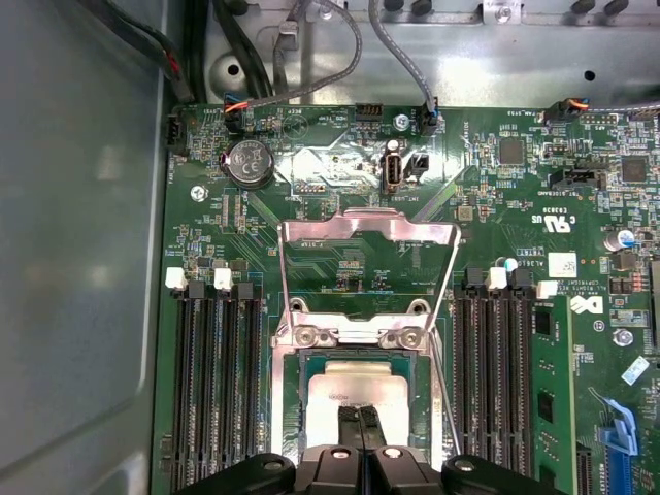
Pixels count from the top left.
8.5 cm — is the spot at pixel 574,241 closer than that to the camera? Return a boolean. False
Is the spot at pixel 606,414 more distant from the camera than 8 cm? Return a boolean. True
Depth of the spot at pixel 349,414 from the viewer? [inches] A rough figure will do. About 6 in
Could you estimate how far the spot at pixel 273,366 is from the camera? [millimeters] About 182 mm
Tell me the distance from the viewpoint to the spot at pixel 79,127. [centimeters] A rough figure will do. About 13 cm
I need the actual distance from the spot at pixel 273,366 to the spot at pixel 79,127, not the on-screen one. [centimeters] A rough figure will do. About 12 cm
